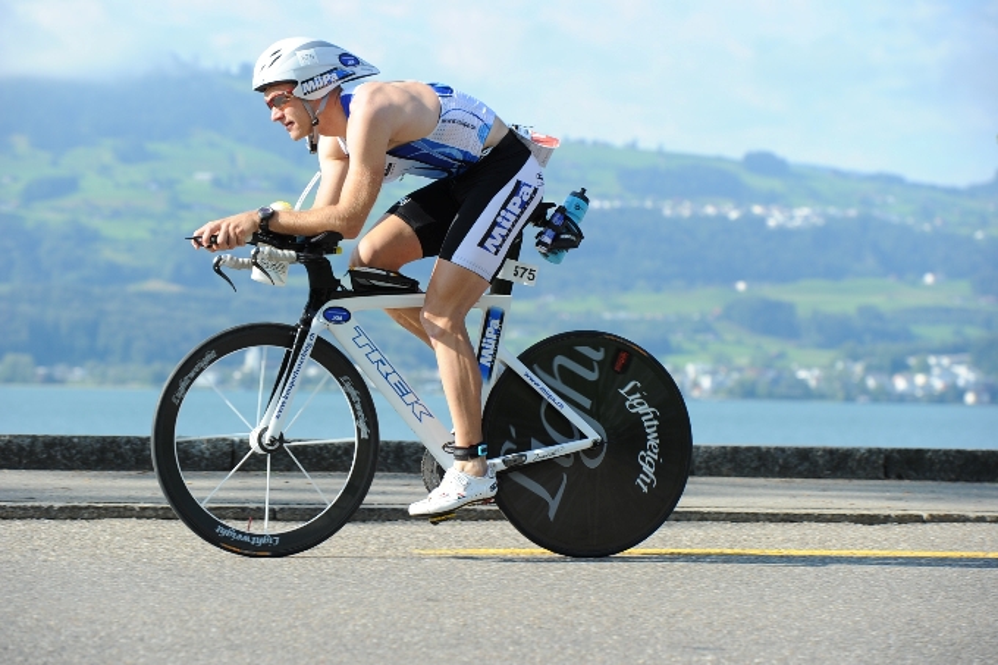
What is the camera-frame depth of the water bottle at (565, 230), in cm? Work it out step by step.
Edge pixels: (588, 198), (542, 257)
Physical size across the line of sight ≈ 28.6 cm
Apparent size = √((588 - 542)² + (257 - 198)²) = 75 px
Focal length ≈ 3210 px
Distance from the camera = focal length × physical size / apparent size = 3210 × 28.6 / 75 = 1224.1 cm
